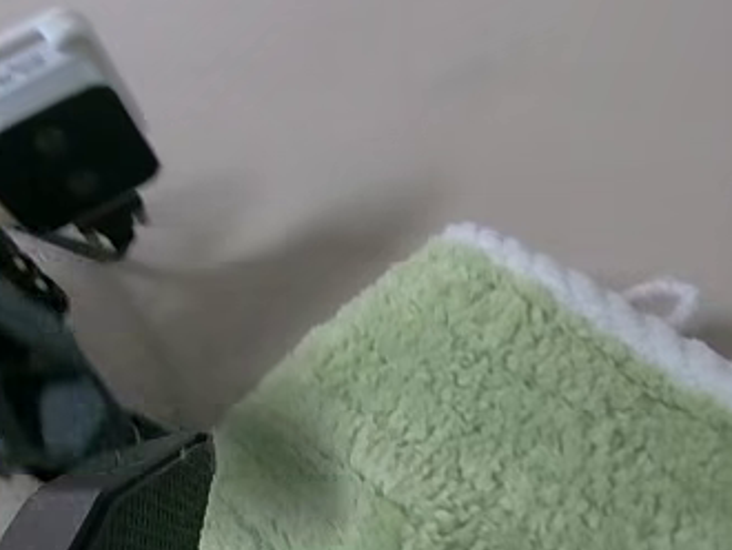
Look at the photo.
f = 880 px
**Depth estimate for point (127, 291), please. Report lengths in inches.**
Approximately 9.9 in.

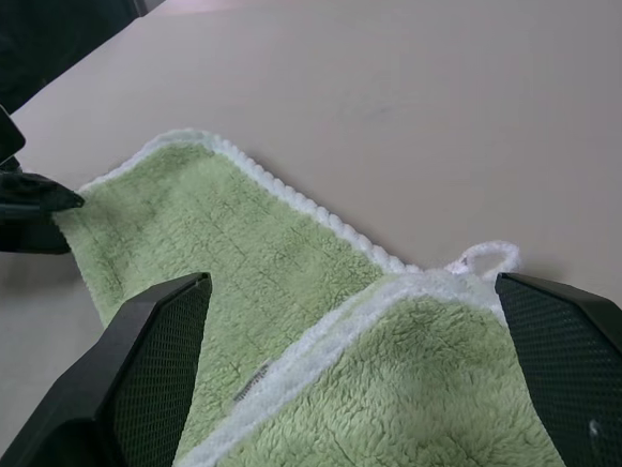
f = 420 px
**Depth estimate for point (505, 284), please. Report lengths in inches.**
Approximately 3.8 in.

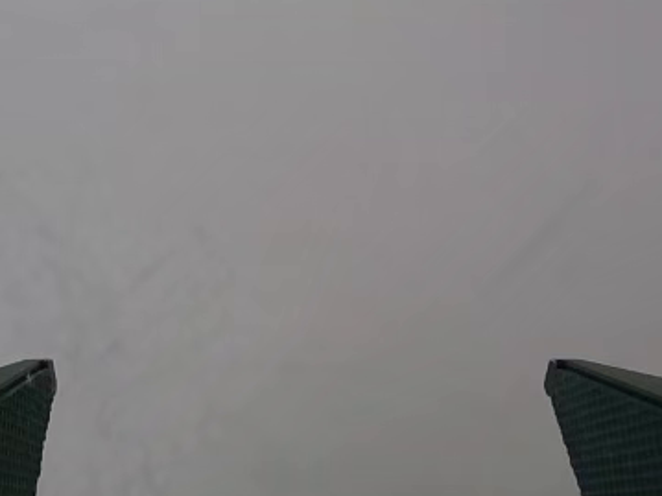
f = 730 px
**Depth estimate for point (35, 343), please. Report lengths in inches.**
Approximately 6.3 in.

